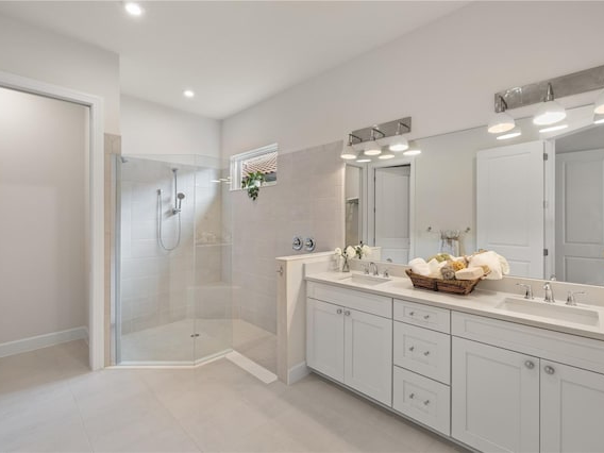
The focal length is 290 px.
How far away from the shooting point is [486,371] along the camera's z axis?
151 centimetres

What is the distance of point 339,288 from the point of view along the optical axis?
2.23 m

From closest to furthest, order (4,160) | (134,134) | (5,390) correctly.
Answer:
(5,390), (4,160), (134,134)

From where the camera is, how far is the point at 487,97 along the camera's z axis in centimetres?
197

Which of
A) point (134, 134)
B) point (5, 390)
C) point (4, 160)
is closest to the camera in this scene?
point (5, 390)

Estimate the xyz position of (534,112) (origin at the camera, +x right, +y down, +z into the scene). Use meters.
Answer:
(1.46, -0.72, 1.78)

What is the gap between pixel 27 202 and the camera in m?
3.05

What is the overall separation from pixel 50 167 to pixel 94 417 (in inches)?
103

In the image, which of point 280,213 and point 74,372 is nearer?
point 74,372

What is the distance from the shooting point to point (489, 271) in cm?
176

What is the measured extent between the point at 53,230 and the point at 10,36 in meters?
1.82

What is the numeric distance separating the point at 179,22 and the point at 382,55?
1682 mm

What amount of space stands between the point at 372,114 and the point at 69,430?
3197 mm

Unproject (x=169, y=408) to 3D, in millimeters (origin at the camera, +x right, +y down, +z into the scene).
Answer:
(-931, 1285, 2065)

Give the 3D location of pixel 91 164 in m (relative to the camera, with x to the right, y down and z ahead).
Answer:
(-1.85, -0.55, 2.60)

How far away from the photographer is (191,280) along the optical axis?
9.84 feet

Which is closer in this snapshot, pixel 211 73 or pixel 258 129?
pixel 211 73

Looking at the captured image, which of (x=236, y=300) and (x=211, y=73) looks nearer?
(x=211, y=73)

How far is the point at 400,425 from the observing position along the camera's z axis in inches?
73.4

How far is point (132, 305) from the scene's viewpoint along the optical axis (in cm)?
288

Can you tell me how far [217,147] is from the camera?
447 cm

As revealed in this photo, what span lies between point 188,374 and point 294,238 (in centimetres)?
164

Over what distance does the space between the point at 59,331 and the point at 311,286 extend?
287cm
